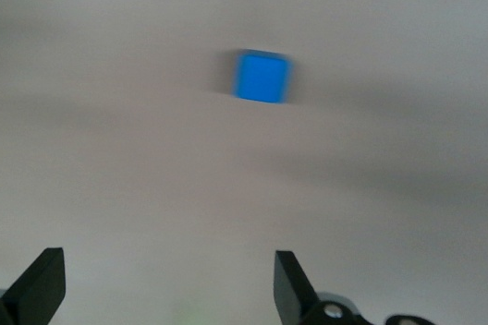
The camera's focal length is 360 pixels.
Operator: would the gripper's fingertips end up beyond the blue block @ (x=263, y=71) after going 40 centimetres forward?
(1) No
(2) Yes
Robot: 2
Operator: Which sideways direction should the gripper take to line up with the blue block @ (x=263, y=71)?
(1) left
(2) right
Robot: 2
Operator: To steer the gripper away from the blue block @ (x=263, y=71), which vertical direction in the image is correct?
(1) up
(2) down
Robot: 2
